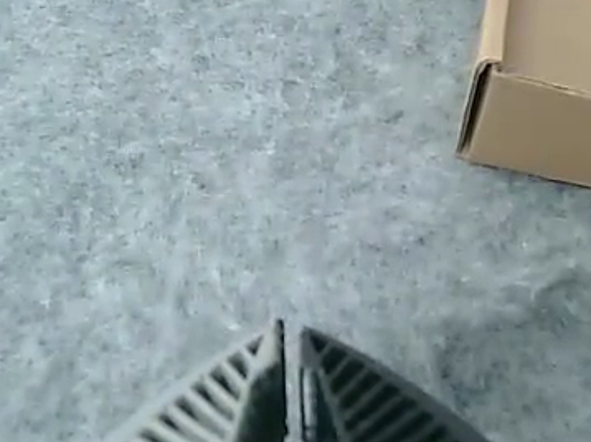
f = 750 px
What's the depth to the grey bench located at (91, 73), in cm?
23.1cm
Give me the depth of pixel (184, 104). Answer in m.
0.224m
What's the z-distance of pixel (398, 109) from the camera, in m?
0.218m
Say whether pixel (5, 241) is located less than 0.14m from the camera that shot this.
nope
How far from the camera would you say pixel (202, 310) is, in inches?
7.4in
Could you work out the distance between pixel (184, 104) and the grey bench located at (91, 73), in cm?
3.1cm
